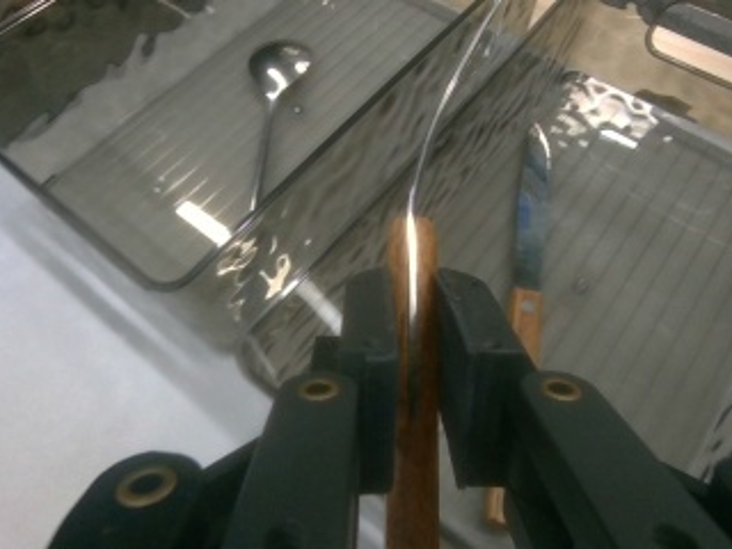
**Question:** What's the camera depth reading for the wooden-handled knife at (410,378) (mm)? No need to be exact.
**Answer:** about 84 mm

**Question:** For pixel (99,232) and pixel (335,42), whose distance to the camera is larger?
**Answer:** pixel (335,42)

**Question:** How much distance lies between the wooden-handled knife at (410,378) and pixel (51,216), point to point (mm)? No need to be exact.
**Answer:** about 251 mm

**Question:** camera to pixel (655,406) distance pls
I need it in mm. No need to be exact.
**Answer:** about 210 mm

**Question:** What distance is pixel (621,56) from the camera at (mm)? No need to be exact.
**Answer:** about 278 mm

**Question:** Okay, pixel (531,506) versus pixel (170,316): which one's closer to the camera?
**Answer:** pixel (531,506)

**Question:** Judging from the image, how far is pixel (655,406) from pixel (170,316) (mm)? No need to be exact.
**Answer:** about 219 mm

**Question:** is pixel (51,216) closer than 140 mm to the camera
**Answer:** no

